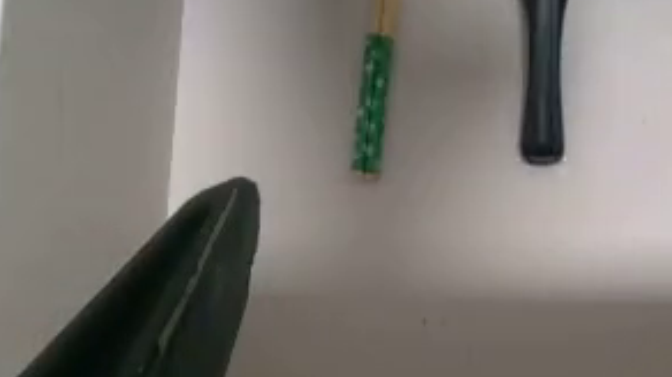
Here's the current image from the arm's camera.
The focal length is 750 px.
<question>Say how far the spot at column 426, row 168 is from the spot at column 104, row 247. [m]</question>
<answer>Looks like 0.159 m.</answer>
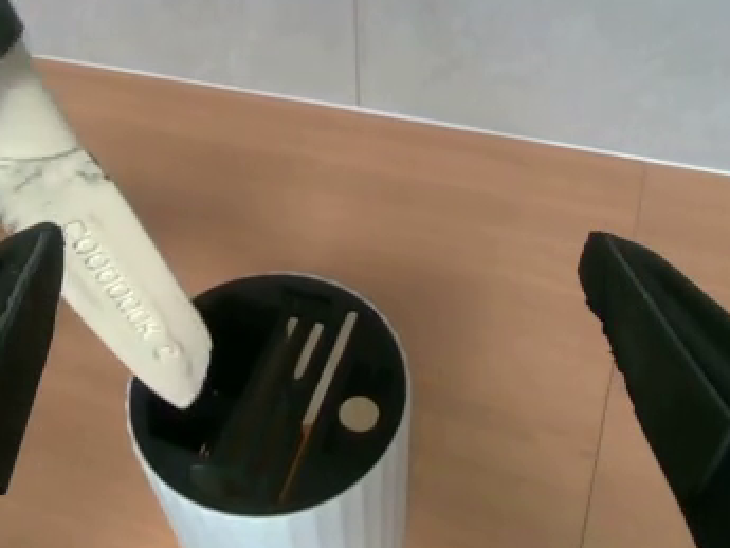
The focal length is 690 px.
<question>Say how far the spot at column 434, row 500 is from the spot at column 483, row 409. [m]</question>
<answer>Looks like 0.091 m.</answer>
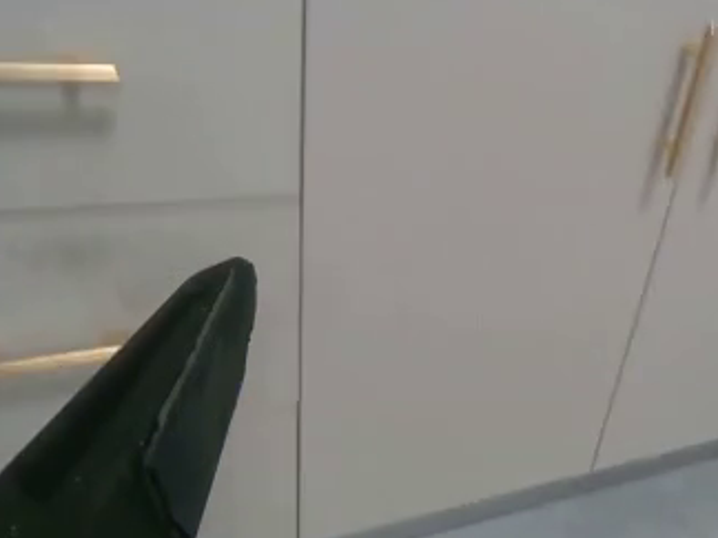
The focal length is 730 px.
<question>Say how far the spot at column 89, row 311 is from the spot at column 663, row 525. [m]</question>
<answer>Looks like 0.857 m.</answer>
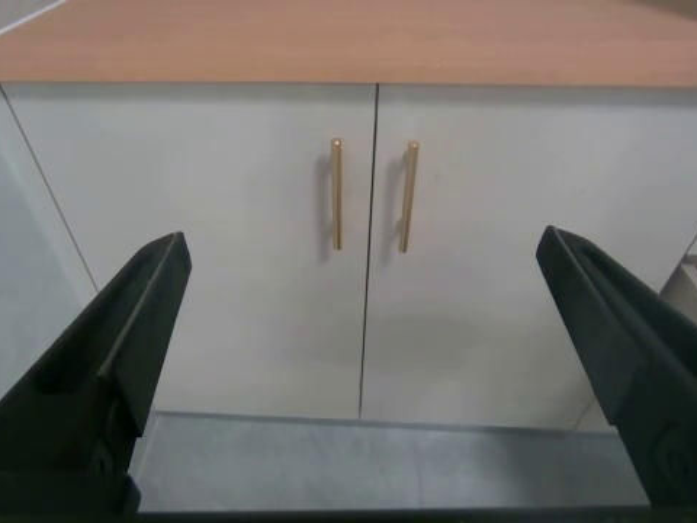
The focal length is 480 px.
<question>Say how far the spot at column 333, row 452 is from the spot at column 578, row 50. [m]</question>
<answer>Looks like 0.878 m.</answer>
